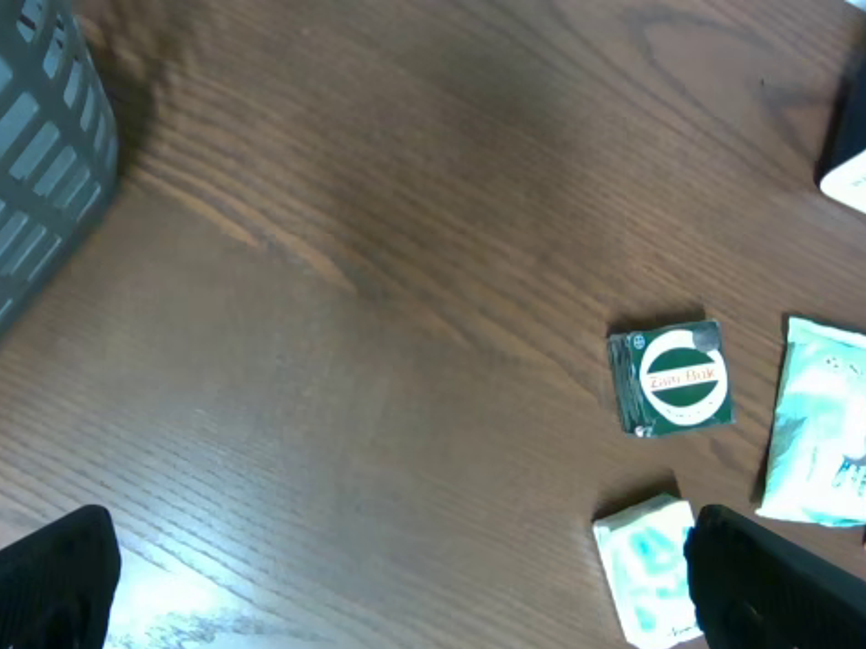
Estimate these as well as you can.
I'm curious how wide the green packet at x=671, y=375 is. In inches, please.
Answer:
2.5 inches wide.
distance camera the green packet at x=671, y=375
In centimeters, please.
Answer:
It's about 34.4 centimeters away.
